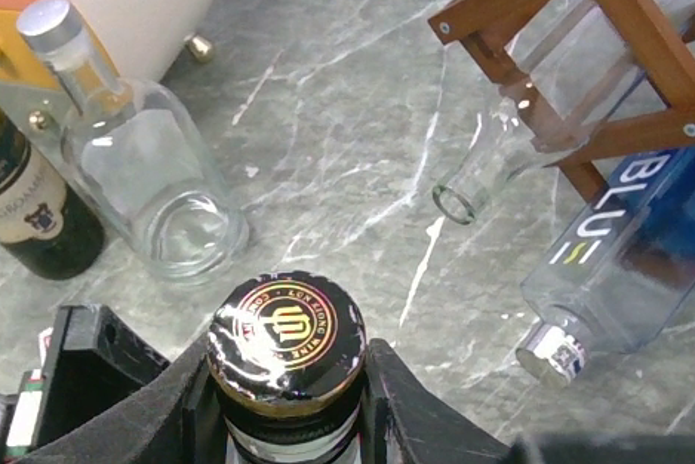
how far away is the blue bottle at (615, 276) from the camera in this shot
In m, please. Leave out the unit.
0.34

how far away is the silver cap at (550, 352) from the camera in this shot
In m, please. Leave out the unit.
0.35

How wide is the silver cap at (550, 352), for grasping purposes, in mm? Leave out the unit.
34

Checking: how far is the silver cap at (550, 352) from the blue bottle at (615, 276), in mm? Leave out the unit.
53

